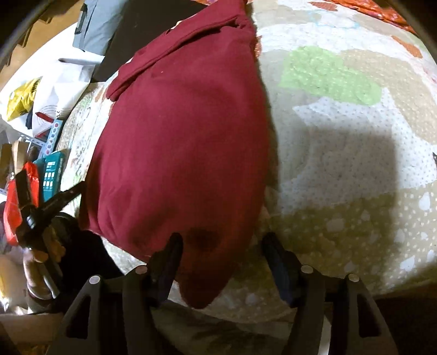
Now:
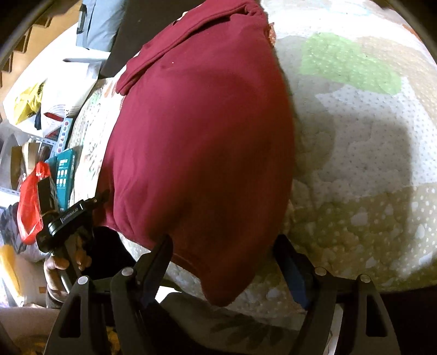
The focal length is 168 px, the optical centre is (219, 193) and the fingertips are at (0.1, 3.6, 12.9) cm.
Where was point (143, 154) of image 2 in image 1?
[129, 160]
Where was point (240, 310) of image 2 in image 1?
[221, 316]
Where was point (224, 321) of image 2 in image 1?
[205, 329]
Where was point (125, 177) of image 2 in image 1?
[110, 182]
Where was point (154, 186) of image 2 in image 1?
[138, 192]
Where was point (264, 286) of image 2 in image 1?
[242, 291]
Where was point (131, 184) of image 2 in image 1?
[116, 190]
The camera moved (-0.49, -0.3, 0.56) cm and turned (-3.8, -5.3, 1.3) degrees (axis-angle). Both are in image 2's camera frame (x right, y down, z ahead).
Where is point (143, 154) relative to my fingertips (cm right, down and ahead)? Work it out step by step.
Same point in image 1: (129, 160)
Lens distortion: too large to triangulate
Depth ≈ 18.1 cm
Right of the camera ≈ -9.0 cm
Down from the camera ≈ -4.7 cm
From the fingertips = (right, down, depth) − fingertips = (-9.0, -4.7, 18.1) − (0.1, 3.6, 12.9) = (-9.1, -8.3, 5.2) cm
Between the fingers? no
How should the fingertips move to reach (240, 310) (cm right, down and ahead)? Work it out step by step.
Same point in image 1: (221, 316)
Lens distortion: too large to triangulate
Depth ≈ 12.9 cm
Right of the camera ≈ 1.9 cm
Down from the camera ≈ 10.8 cm
From the fingertips = (right, down, depth) − fingertips = (1.9, 10.8, 12.9) − (0.1, 3.6, 12.9) = (1.8, 7.2, 0.0) cm
Between the fingers? no
